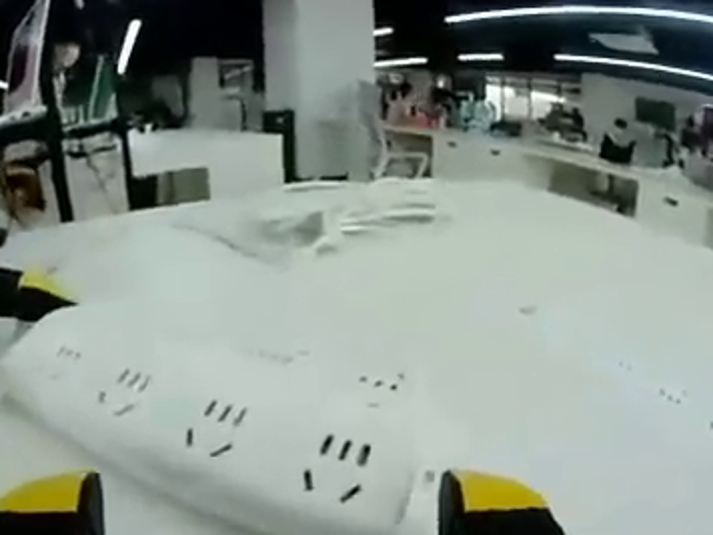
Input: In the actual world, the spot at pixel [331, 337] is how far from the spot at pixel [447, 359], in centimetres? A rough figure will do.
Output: 7 cm
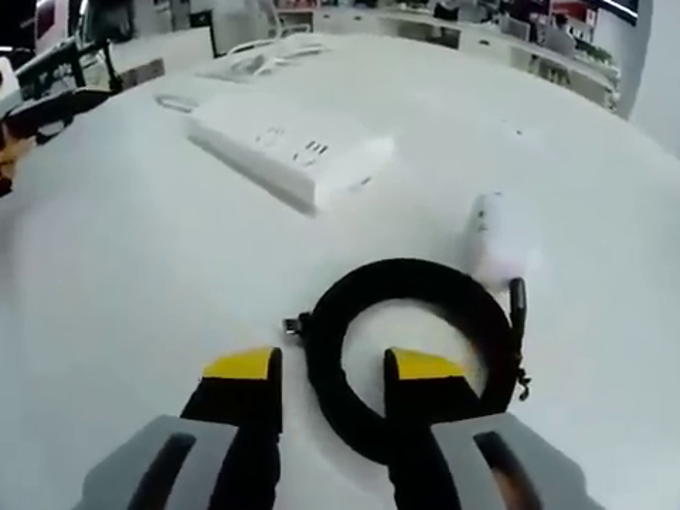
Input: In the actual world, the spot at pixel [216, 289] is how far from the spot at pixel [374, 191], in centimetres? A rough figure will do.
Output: 13 cm
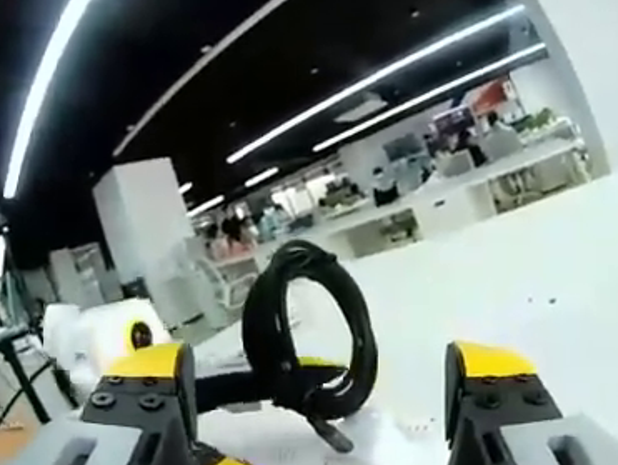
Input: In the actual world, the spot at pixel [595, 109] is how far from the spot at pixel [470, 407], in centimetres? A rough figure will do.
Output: 302 cm
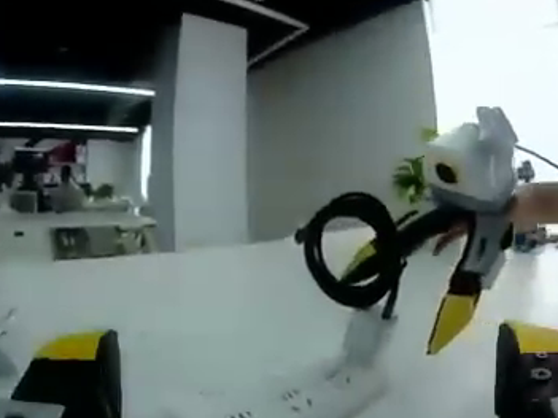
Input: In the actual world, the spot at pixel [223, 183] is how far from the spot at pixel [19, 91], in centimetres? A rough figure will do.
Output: 366 cm
